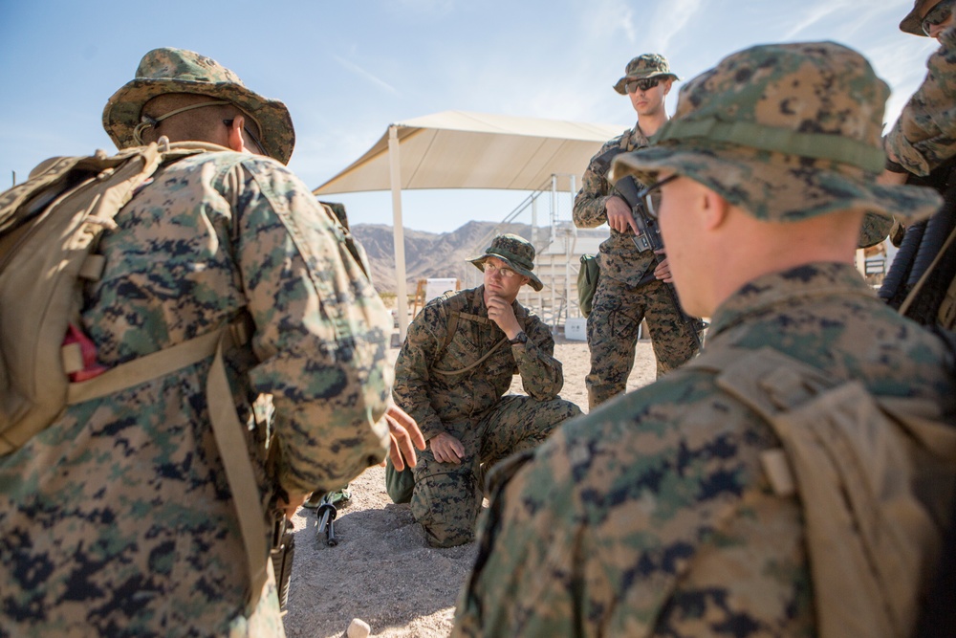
Along whichever side is longest, how long is the rifle at column 647, row 237?
(A) 85 centimeters
(B) 40 centimeters
(C) 19 centimeters
Answer: A
Can you estimate how long the green pouch at column 587, row 282 is?
(A) 45 centimeters
(B) 27 centimeters
Answer: B
